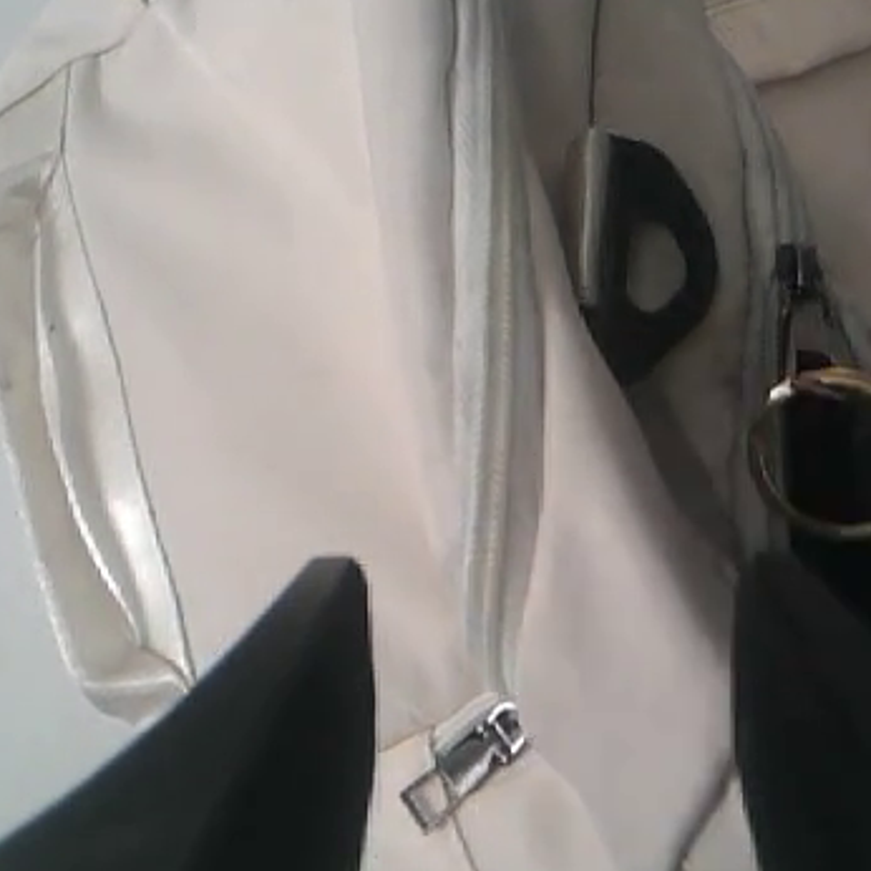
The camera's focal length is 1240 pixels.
[INFO] the bag at 333,154 ahead of fingertips along the gripper's pointing direction: 17.3 centimetres.
[INFO] the bag at 333,154 alignment move from the gripper's centerline: 4.7 centimetres to the left and 0.7 centimetres up.
